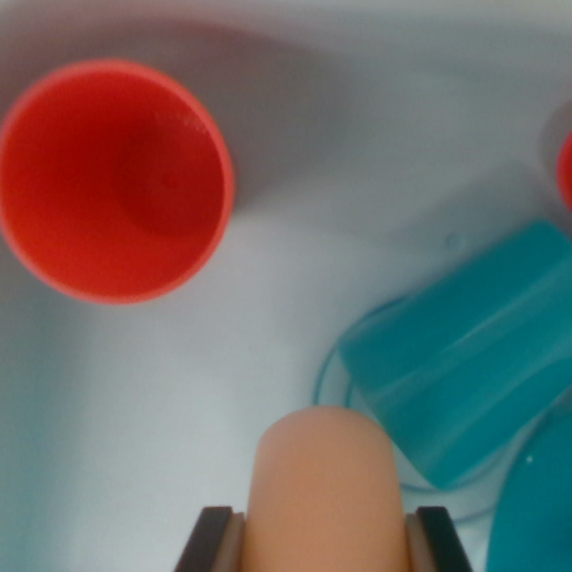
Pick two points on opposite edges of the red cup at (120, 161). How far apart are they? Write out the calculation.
Physical span: about 4.1 cm
Opposite edges: (58, 288), (164, 74)
Span in the image = sqrt((164 - 58)^2 + (288 - 74)^2) = 239 px
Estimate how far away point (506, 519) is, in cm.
19.8
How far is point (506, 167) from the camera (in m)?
0.194
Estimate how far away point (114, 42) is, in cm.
16.3
